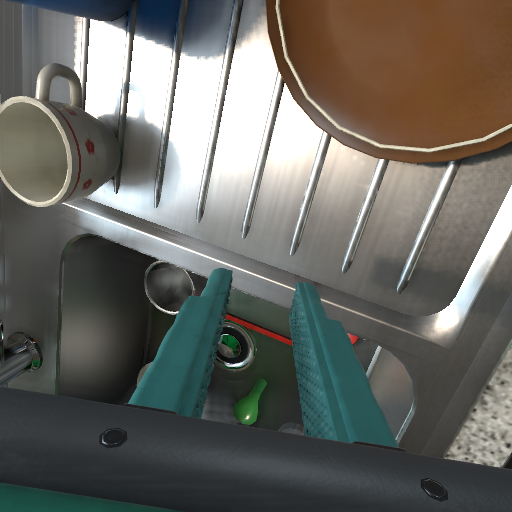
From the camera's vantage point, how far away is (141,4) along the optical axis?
295 mm

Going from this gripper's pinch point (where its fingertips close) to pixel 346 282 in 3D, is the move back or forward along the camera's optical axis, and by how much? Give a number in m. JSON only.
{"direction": "forward", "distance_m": 0.096}

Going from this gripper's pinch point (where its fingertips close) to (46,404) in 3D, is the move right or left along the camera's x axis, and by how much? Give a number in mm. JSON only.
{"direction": "left", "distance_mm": 43}

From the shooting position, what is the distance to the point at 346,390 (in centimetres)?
11.1

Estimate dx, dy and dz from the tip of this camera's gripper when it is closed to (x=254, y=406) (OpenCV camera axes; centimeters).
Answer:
(-0.5, 21.5, 37.6)

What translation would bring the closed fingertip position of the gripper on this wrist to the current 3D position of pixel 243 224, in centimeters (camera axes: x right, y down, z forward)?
(-1.4, -4.9, 11.0)

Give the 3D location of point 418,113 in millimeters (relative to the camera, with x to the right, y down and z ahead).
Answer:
(107, -94, 243)

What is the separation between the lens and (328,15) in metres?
0.25

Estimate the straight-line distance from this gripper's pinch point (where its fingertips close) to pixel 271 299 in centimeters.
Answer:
11.9

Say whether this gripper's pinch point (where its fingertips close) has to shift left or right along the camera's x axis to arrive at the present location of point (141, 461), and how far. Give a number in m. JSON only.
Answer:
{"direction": "left", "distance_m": 0.022}

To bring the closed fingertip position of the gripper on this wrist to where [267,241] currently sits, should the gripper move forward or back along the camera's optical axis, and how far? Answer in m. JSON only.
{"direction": "forward", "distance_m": 0.110}

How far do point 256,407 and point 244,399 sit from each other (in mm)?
22

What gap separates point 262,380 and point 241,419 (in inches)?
4.26

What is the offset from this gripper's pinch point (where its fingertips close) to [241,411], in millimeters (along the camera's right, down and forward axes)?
(-26, 227, 387)

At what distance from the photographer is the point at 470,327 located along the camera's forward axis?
27.5 centimetres

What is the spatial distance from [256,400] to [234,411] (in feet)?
0.15

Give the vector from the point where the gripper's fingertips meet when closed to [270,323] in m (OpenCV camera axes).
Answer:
(0.018, 0.075, 0.325)

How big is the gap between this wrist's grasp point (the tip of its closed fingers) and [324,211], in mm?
115

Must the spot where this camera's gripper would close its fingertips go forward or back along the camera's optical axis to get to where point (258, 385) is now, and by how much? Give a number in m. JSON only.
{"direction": "forward", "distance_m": 0.338}

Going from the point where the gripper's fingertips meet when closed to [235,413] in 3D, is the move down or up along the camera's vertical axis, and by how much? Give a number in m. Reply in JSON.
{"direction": "down", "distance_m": 0.230}
